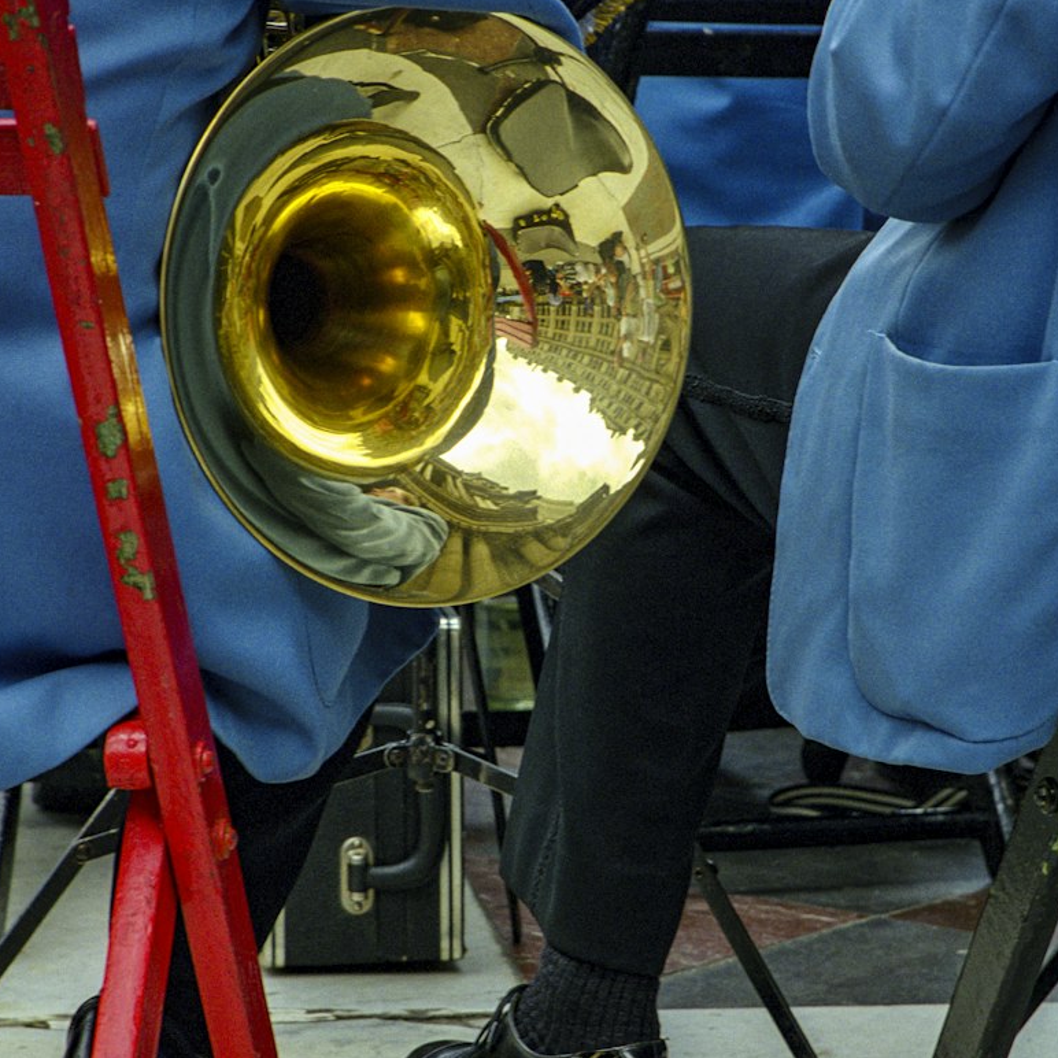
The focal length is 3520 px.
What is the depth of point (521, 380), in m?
1.996
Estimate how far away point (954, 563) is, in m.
1.896
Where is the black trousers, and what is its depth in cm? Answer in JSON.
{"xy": [668, 618], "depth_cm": 227.5}
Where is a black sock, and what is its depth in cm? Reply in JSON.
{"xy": [585, 1006], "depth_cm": 230.7}
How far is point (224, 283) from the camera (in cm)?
189.2
